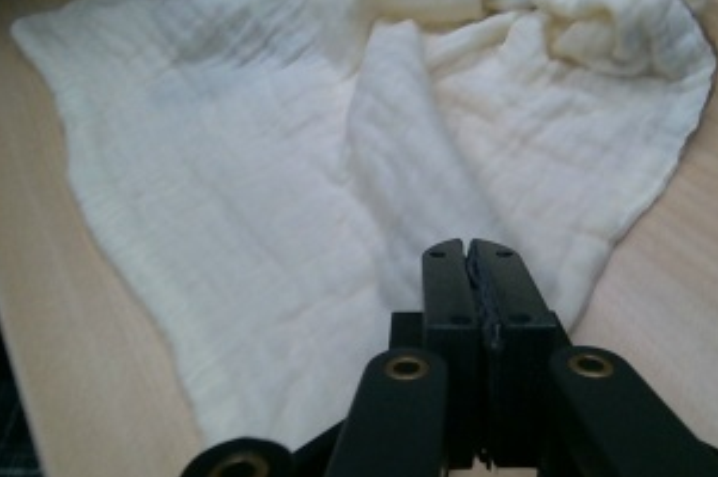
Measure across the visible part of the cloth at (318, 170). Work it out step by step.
Actual span ≈ 22.2 cm
Edges: (105, 253), (698, 25)
Apparent span = sqrt((698 - 105)^2 + (253 - 25)^2) = 635 px
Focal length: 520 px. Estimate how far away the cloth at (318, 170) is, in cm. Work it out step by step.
Distance from the camera = focal length * actual span / apparent span = 520 * 22.2 / 635 = 18.2 cm
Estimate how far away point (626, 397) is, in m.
0.063
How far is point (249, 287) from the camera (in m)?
0.165
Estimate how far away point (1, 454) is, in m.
0.208
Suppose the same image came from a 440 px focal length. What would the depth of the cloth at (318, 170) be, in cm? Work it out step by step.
Distance from the camera = focal length * actual span / apparent span = 440 * 22.2 / 635 = 15.4 cm
